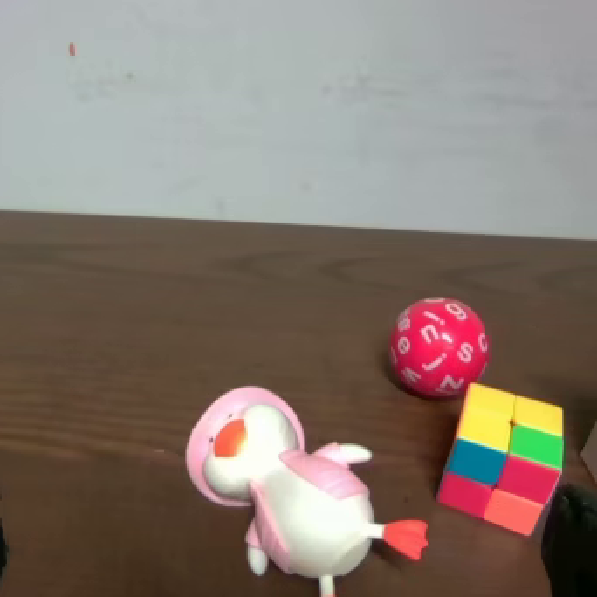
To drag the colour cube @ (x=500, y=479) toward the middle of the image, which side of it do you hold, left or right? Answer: left
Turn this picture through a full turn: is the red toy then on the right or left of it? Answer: right
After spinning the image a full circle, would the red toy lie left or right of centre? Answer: right
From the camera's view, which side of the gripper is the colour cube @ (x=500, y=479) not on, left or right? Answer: left
